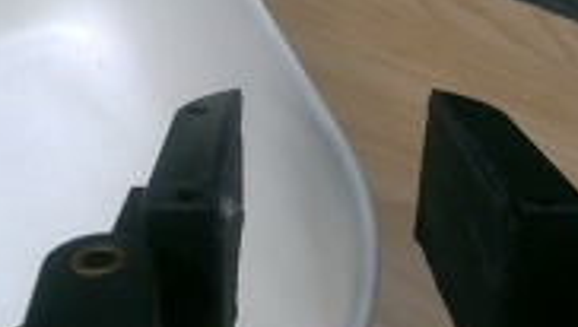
From where this photo was taken, how far away is point 100,182?
27.1cm
Depth estimate for point 455,293, please.
9.1cm
Please identify which of point 55,100 and point 169,217 is nearest the camera.
Point 169,217
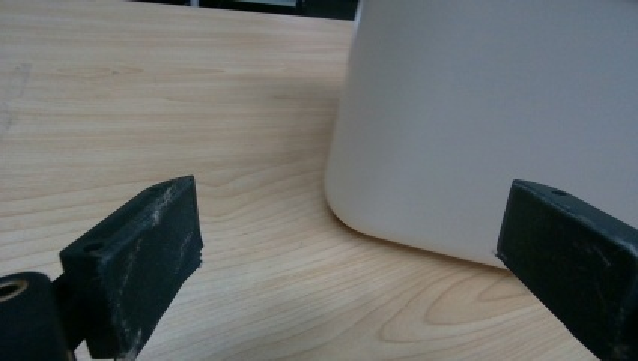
From where this photo was taken, how far away is point 583,146?
14.0cm
Depth estimate for point 306,194, please.
21.7cm
Please identify which of point 220,69 and point 361,268 is nearest the camera.
Point 361,268
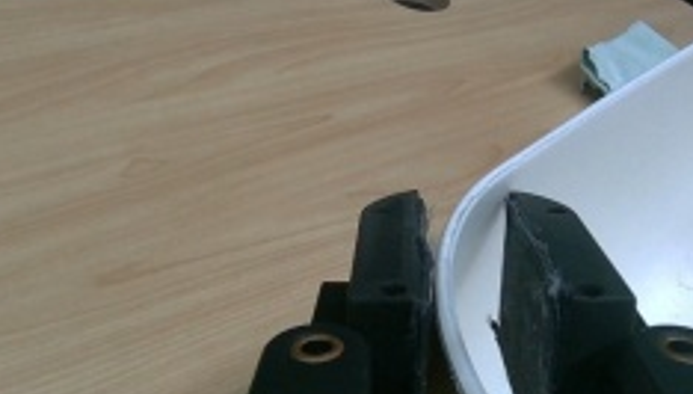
From where this photo was taken, how far away is point 561,259?
8.1cm
Depth estimate for point 42,1, please.
40.0cm
Please identify which of point 247,386 and point 487,137 is nearest the camera.
Point 247,386
